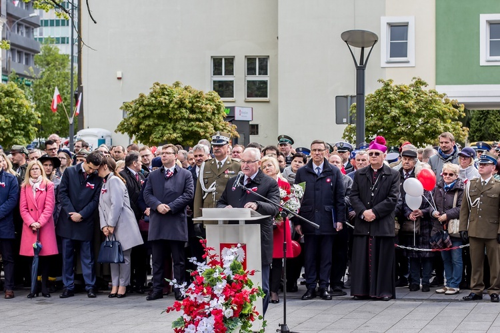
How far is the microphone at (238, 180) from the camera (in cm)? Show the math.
Opposite edges: (242, 171), (233, 190)
Physical span across the line of sight ≈ 24.9 cm
Apparent span = √((242 − 233)² + (190 − 171)²) = 21 px
Focal length ≈ 810 px
Distance = focal length × physical span / apparent span = 810 × 24.9 / 21 = 960.4 cm
